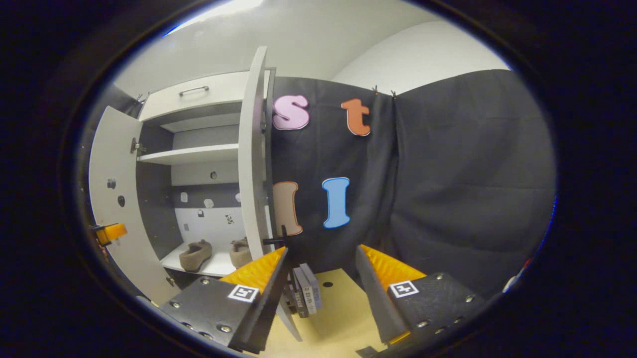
Query: Estimate depth: the spot at pixel <308, 210>. Give it in cm.
Result: 79.6 centimeters
Query: Estimate depth: the spot at pixel <202, 270>. Give it in cm.
Result: 37.5 centimeters
Query: Estimate depth: the spot at pixel <311, 122>. Give it in cm.
Result: 77.2 centimeters
Query: Estimate depth: the spot at pixel <339, 164>. Give it in cm.
Result: 82.5 centimeters
Query: Estimate depth: the spot at pixel <392, 228>. Give it in cm.
Result: 90.5 centimeters
Query: Estimate depth: the spot at pixel <367, 123>. Give it in cm.
Result: 87.4 centimeters
Query: distance from camera to the spot at pixel <379, 209>, in cm?
Result: 91.0 centimeters
Query: How far is it from the spot at pixel <311, 122> over to the spot at pixel <392, 228>, in cm?
Result: 87.0 centimeters
